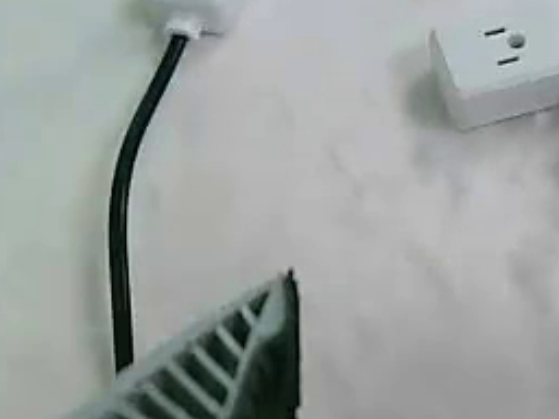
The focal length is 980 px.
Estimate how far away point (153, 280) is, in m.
0.294
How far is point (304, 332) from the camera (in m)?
0.283
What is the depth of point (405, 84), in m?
0.326
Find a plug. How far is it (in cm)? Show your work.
Position in the image: (509, 62)
Opposite edges: (507, 10), (533, 109)
Size in the image = sqrt((533 - 507)^2 + (109 - 10)^2) = 102 px
Physical size ≈ 3.3 cm
Distance = focal length * physical size / size in the image = 980 * 3.3 / 102 = 31.7 cm
